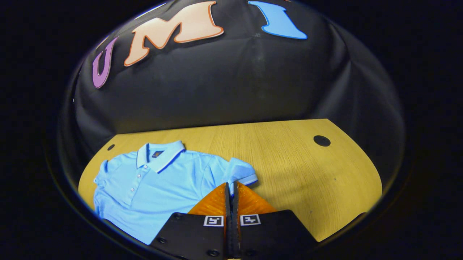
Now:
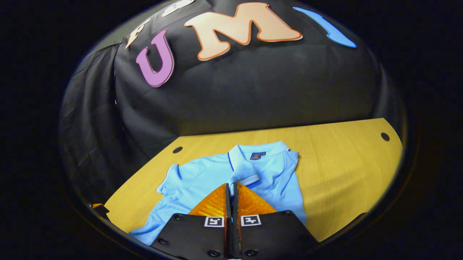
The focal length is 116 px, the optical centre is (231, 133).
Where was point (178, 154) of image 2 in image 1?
[110, 151]
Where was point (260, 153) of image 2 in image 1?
[160, 151]
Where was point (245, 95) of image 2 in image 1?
[154, 96]
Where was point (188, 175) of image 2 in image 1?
[111, 169]
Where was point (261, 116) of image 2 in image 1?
[169, 116]
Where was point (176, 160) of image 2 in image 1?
[108, 156]
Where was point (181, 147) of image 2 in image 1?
[114, 145]
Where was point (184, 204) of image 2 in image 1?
[107, 192]
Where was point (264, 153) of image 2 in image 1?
[163, 151]
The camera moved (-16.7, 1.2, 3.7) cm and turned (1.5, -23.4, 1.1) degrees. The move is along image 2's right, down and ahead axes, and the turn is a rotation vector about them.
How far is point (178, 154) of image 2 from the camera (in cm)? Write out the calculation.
Same point in image 1: (110, 151)
Lens distortion: too large to triangulate
Estimated depth: about 43.4 cm
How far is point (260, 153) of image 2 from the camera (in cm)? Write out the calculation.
Same point in image 1: (160, 151)
Lens distortion: too large to triangulate
Estimated depth: about 32.0 cm
